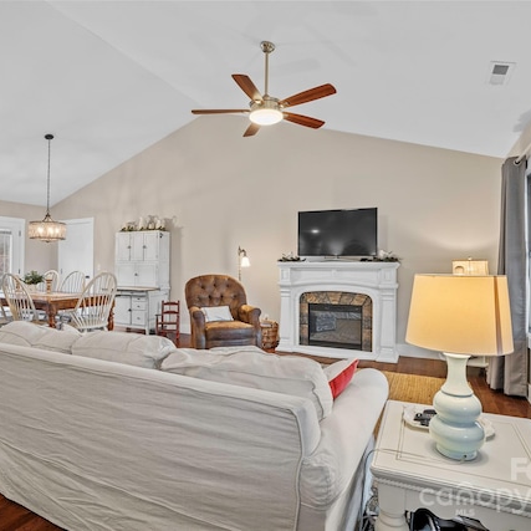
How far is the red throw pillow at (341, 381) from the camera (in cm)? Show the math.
Opposite edges: (336, 361), (336, 398)
Physical size ~ 15.0 cm
Size in the image = 398 - 361 = 37 px
Focal length ~ 390 px
Depth = focal length * physical size / size in the image = 390 * 15.0 / 37 = 158.1 cm
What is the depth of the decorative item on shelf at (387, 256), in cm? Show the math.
Opposite edges: (374, 256), (400, 259)
Physical size ~ 33.3 cm
Size in the image = sqrt((400 - 374)**2 + (259 - 256)**2) = 26 px
Depth = focal length * physical size / size in the image = 390 * 33.3 / 26 = 499.5 cm
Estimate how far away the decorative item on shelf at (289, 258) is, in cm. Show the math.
Opposite edges: (278, 259), (304, 259)
Physical size ~ 36.8 cm
Size in the image = 304 - 278 = 26 px
Depth = focal length * physical size / size in the image = 390 * 36.8 / 26 = 552.0 cm
